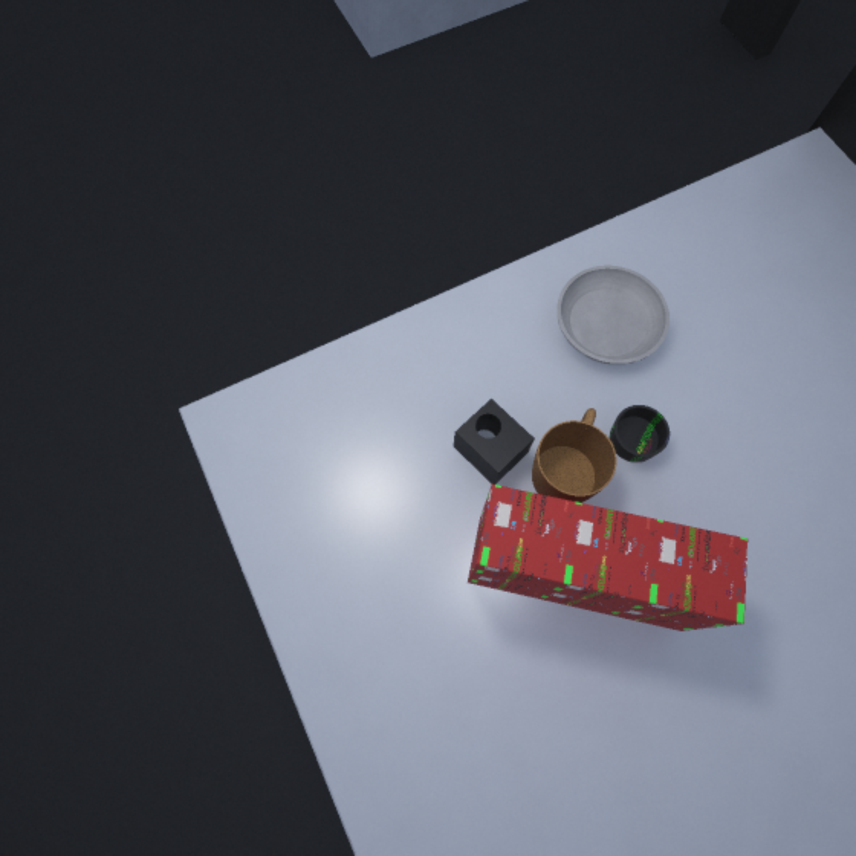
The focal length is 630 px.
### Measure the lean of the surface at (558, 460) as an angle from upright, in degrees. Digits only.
90

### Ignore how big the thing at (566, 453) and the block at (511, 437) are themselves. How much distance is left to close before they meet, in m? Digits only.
0.007

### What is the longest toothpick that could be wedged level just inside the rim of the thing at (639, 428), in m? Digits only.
0.052

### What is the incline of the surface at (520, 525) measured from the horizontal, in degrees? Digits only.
0

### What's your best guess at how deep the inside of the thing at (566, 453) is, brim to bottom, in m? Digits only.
0.062

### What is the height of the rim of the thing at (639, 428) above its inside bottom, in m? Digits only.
0.022

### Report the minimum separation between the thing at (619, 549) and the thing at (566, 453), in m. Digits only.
0.024

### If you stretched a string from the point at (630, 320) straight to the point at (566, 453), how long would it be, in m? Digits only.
0.188

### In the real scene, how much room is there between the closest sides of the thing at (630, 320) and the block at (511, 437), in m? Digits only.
0.120

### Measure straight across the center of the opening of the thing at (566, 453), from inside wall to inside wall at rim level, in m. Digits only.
0.073

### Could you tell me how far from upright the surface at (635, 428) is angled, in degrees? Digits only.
90

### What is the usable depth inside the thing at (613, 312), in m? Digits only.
0.022

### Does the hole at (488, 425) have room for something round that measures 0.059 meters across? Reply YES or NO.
NO.

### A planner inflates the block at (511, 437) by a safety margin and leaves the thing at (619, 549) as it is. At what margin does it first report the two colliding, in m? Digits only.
0.036

